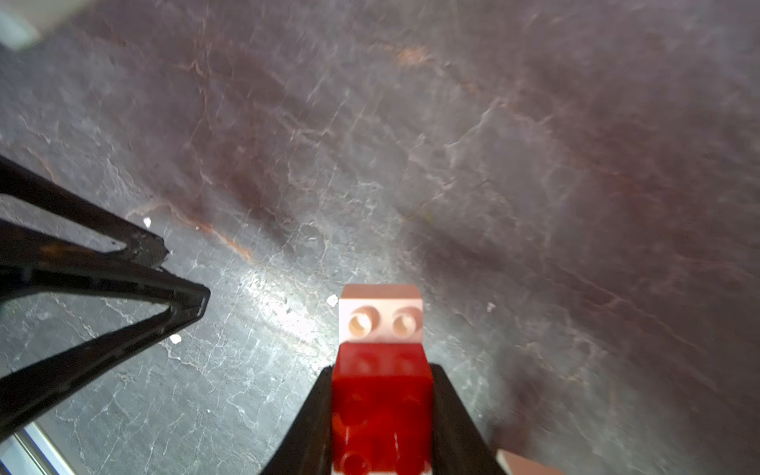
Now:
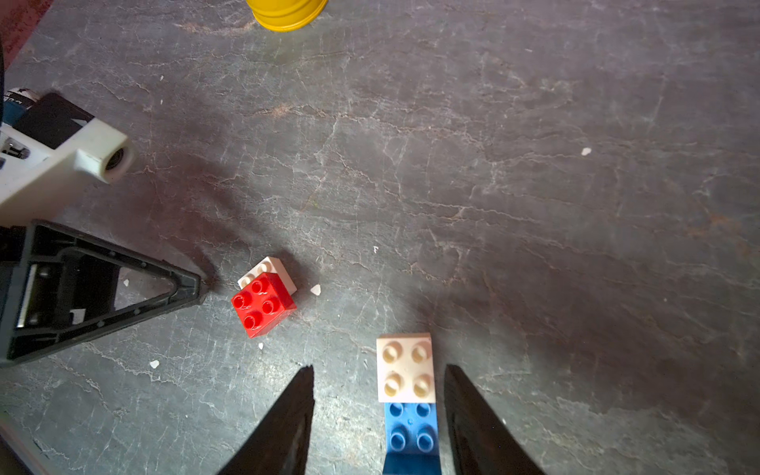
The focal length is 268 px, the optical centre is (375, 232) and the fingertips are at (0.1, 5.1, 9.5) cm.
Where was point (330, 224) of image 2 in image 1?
[441, 252]
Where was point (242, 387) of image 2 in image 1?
[282, 404]
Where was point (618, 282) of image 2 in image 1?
out of view
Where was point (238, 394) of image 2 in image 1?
[276, 410]
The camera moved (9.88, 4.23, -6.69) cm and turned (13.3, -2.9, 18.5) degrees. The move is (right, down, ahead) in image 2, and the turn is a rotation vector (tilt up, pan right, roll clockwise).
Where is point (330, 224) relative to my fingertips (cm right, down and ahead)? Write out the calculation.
Match in image 1: (441, 252)
Lens distortion: small
Without the rotation = (441, 252) rotated by (-13.3, 2.9, -18.5) degrees = (471, 291)
Parallax in x = 471 - 330 = 141 px
Pixels from centre = 471 - 375 = 96 px
Depth = (focal length * move right - pixels from centre * move ahead) / parallax = (268 * 9.88 - 96 * (-6.69)) / 141 = (2647.84 - (-642.24)) / 141 = 3290.08 / 141 = 23.3 cm
Right of the camera = (x - centre x) * depth / focal length = (330 - 375) * 23.3 / 268 = -3.9 cm
Down from the camera = (y - centre y) * depth / focal length = (224 - 232) * 23.3 / 268 = -0.7 cm
From the fingertips = (right, down, depth) - fingertips = (-3.9, -0.7, 23.3) - (0.1, 5.1, 9.5) = (-4.0, -5.8, 13.8) cm
Between the fingers? no
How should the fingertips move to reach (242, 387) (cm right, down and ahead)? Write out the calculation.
Match in image 1: (282, 404)
Lens distortion: small
Without the rotation = (282, 404) rotated by (-13.3, 2.9, -18.5) degrees = (361, 531)
Parallax in y = 531 - 387 = 144 px
Pixels from centre = 531 - 232 = 299 px
Depth = (focal length * move down - pixels from centre * move ahead) / parallax = (268 * 4.23 - 299 * (-6.69)) / 144 = (1133.64 - (-2000.31)) / 144 = 3133.95 / 144 = 21.8 cm
Right of the camera ≈ -10.8 cm
Down from the camera ≈ 11.8 cm
From the fingertips = (right, down, depth) - fingertips = (-10.8, 11.8, 21.8) - (0.1, 5.1, 9.5) = (-10.9, 6.7, 12.3) cm
Between the fingers? no
